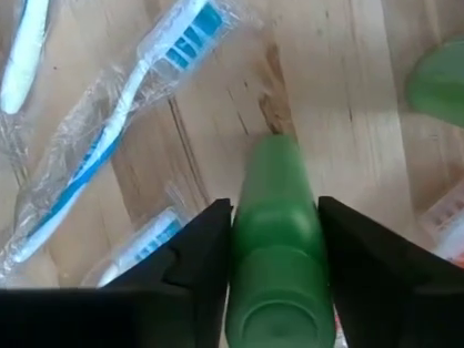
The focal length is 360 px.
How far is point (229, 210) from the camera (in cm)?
9.6
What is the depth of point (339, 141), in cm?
15.6
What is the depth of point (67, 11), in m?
0.154
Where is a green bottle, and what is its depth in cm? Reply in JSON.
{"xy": [280, 307], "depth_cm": 7.0}
